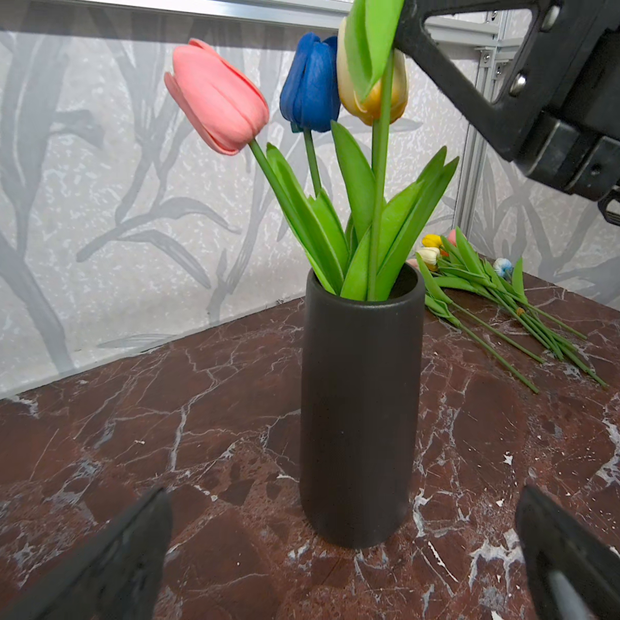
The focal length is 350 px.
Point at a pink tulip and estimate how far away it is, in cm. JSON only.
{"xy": [222, 104], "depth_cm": 16.0}
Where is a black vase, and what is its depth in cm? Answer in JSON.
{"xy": [360, 377], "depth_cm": 20.6}
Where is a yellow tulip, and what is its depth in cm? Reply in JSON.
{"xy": [398, 89], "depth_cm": 17.1}
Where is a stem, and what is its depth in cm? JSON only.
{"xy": [381, 127], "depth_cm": 17.3}
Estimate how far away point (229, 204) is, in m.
0.530
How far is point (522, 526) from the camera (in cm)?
9.0
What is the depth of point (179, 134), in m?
0.456
